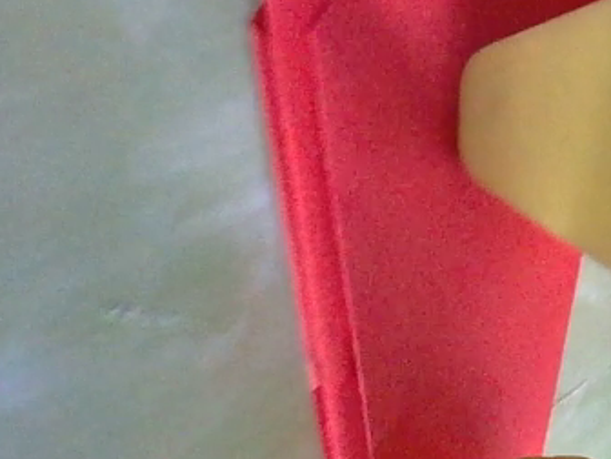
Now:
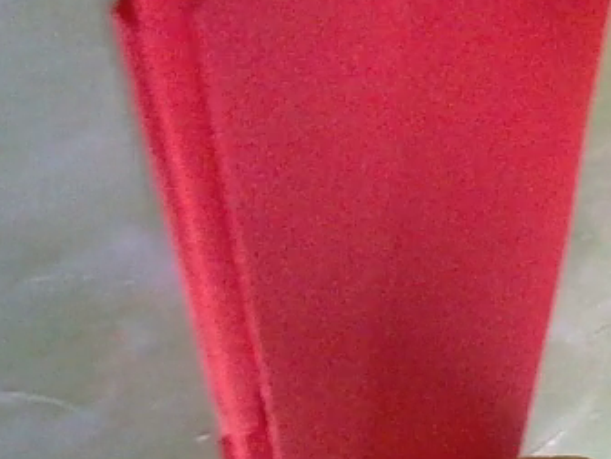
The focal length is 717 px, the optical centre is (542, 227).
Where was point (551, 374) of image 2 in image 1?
[576, 329]
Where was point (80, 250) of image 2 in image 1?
[226, 199]
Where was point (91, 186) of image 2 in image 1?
[236, 146]
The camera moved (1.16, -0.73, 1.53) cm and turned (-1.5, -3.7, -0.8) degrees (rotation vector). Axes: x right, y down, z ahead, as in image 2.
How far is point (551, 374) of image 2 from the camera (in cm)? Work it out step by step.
Match in image 1: (576, 329)
Lens distortion: small
Corrected for the turn = (576, 329) rotated by (1.5, 3.7, 0.8) degrees = (621, 311)
Disparity in x = 621 - 551 = 70 px
Pixels from centre = 621 - 542 = 79 px
Depth = (focal length * move right - pixels from centre * move ahead) / disparity = (717 * 1.16 - 79 * 1.53) / 70 = (831.72 - 120.87) / 70 = 710.85 / 70 = 10.2 cm
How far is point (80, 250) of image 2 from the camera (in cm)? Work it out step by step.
Match in image 1: (226, 199)
Lens distortion: small
Corrected for the turn = (226, 199) rotated by (1.5, 3.7, 0.8) degrees = (280, 177)
Disparity in x = 280 - 80 = 200 px
Pixels from centre = 280 - 542 = -262 px
Depth = (focal length * move right - pixels from centre * move ahead) / disparity = (717 * 1.16 - (-262) * 1.53) / 200 = (831.72 - (-400.86)) / 200 = 1232.58 / 200 = 6.2 cm
